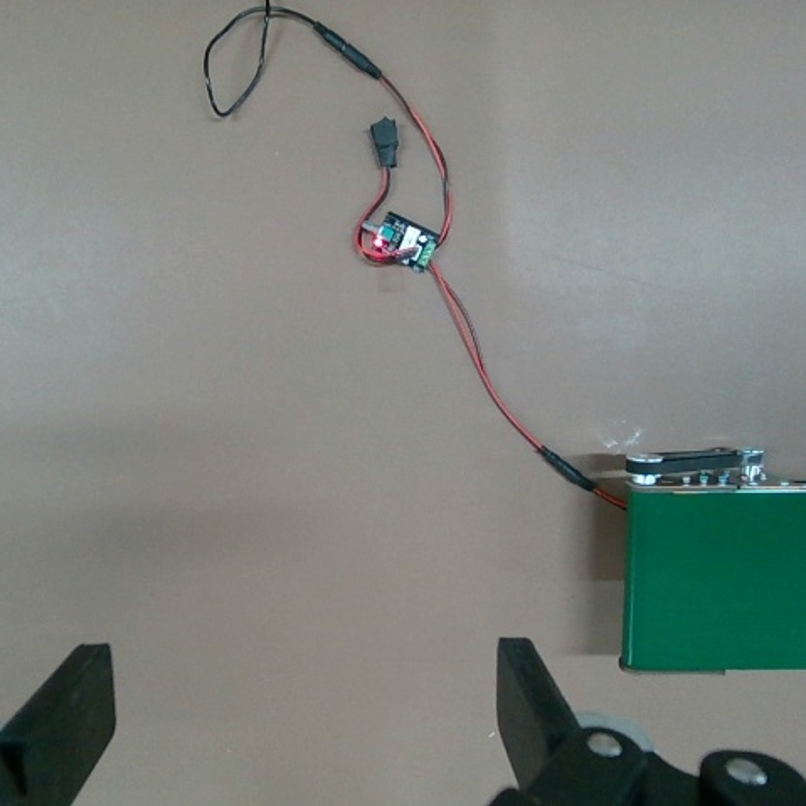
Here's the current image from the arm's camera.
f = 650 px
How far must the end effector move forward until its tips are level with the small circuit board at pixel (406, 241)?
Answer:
40.5 cm in the pointing direction.
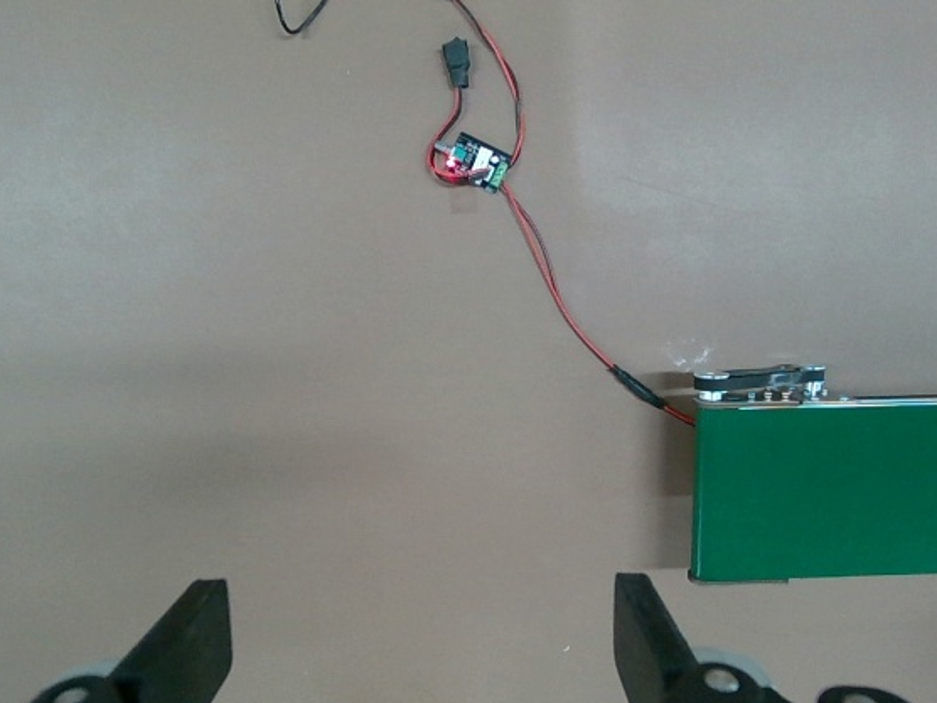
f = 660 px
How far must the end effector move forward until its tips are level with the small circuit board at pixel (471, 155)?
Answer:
40.8 cm in the pointing direction.
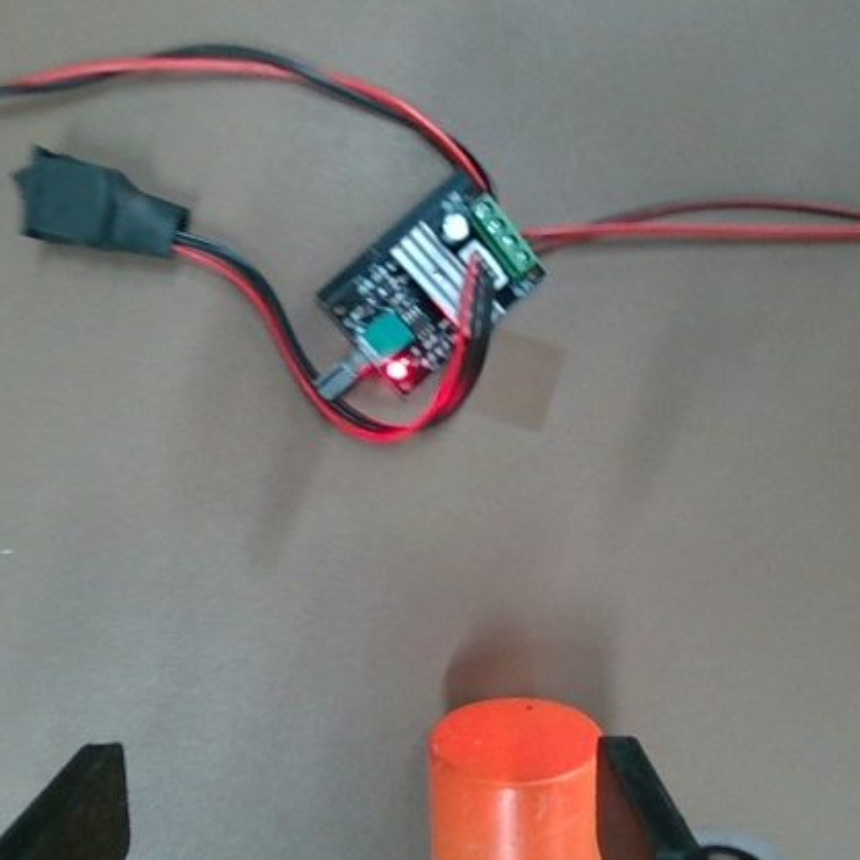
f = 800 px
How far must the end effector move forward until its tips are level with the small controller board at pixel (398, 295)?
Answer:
4.5 cm in the pointing direction.
